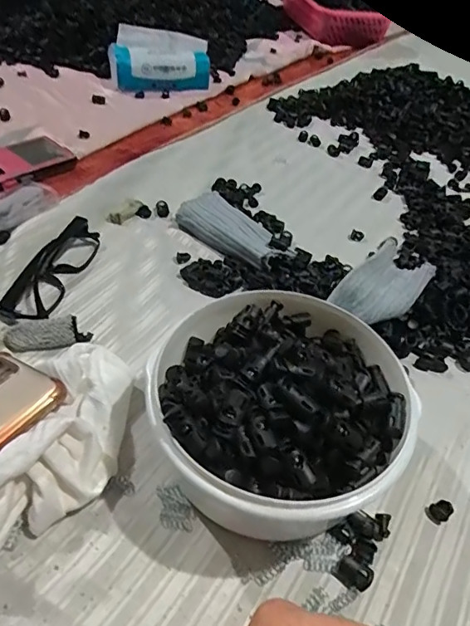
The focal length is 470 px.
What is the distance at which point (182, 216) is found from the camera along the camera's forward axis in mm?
503

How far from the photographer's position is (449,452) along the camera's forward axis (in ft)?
1.133

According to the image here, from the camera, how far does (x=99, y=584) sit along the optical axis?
26.6 centimetres

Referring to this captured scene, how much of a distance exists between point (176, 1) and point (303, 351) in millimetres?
912

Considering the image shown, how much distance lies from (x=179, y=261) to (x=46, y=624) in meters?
0.314

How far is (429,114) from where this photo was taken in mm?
737

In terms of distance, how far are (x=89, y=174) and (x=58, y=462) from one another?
0.407m

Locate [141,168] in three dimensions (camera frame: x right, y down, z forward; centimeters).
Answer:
(-11.5, -17.8, 58.1)

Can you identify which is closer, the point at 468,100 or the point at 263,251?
the point at 263,251

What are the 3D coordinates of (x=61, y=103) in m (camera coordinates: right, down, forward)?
(-0.246, -0.297, 0.666)

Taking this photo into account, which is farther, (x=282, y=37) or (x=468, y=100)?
(x=282, y=37)

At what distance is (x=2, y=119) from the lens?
0.678m

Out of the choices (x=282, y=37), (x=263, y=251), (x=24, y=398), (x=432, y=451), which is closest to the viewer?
(x=24, y=398)

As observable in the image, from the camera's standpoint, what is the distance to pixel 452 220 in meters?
0.536

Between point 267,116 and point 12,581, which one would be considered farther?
point 267,116

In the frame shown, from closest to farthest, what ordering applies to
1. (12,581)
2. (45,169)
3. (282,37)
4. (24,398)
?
(12,581)
(24,398)
(45,169)
(282,37)

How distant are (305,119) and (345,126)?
66 millimetres

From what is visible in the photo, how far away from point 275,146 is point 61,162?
0.950ft

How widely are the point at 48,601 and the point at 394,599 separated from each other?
19.6 cm

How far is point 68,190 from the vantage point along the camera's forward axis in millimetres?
549

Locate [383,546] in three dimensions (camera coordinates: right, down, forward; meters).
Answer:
(0.092, 0.145, 0.293)

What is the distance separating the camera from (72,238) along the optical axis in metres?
0.456

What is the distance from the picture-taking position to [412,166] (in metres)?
0.659
